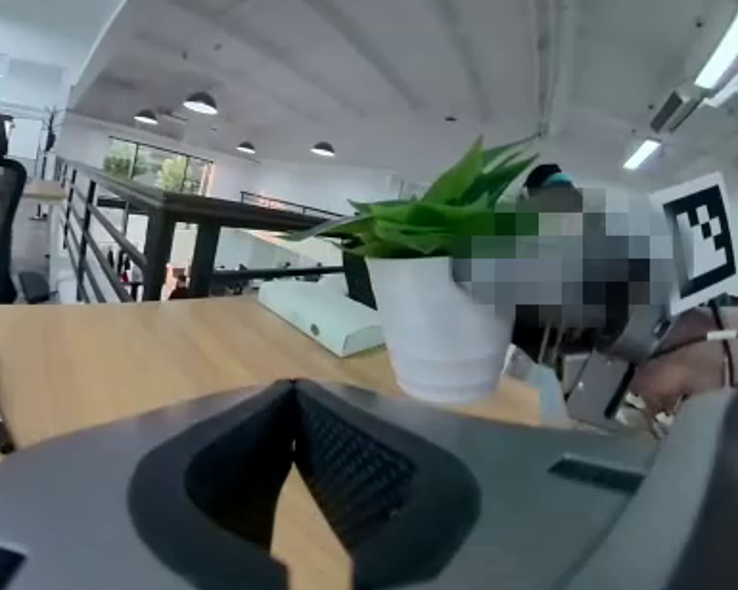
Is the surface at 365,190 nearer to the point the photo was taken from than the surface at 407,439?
nope
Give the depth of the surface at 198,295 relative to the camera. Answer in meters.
0.8
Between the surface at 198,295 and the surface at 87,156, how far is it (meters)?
6.8
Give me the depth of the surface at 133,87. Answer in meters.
3.7
